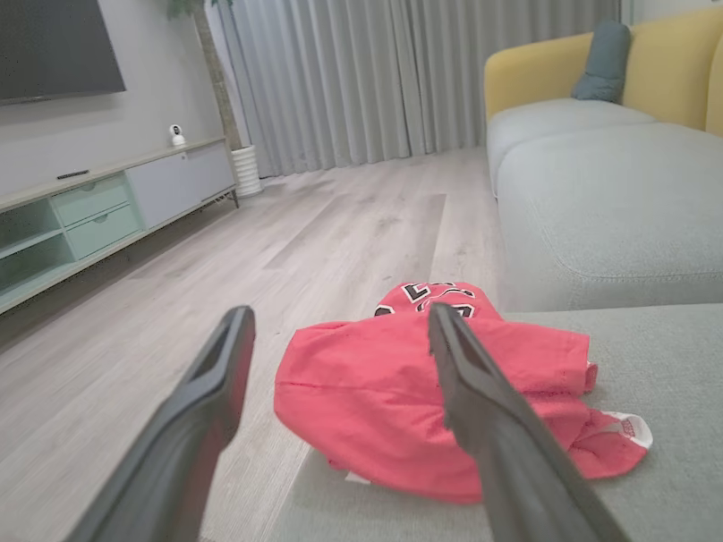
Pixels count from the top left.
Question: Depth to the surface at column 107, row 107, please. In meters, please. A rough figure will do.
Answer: about 2.5 m

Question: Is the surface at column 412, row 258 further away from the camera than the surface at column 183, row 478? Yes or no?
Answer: yes

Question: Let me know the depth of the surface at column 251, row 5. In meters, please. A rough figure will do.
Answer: about 3.6 m

